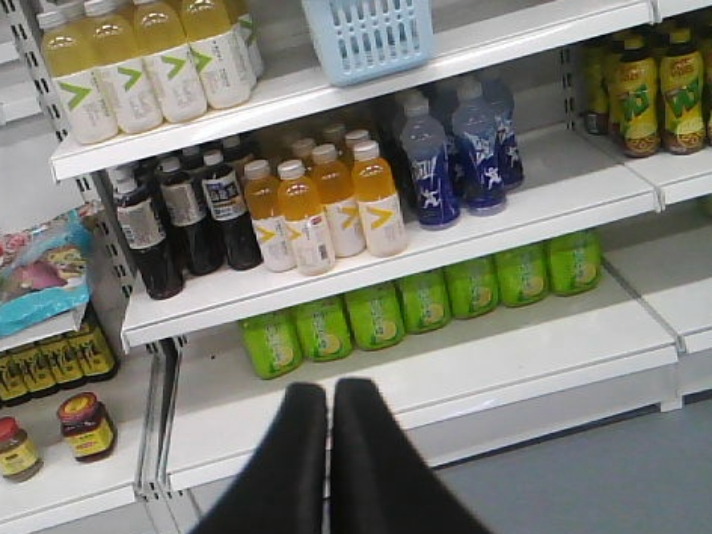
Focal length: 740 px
How far from the camera would you say point column 607, row 285 is? A rough figure will do.
Answer:
Approximately 1.4 m
What distance separates point column 98, row 397 from the camera? A rough figure will do.
Answer:
Approximately 1.4 m
Where along the depth axis is point column 391, row 338, counting from the camera? A rough figure will do.
Answer:
Approximately 1.3 m
Give me the range from the camera to point column 233, row 6. A rough figure will do.
Answer:
Approximately 1.1 m
Guess how far point column 561, row 522 is from the lens. A rough figure will do.
Answer:
Approximately 1.2 m
Would point column 436, row 252 be more than 0.5 m from the camera in this shot?
Answer:
Yes
Find the depth of point column 552, row 178. A rough figure will do.
Answer:
Approximately 1.3 m
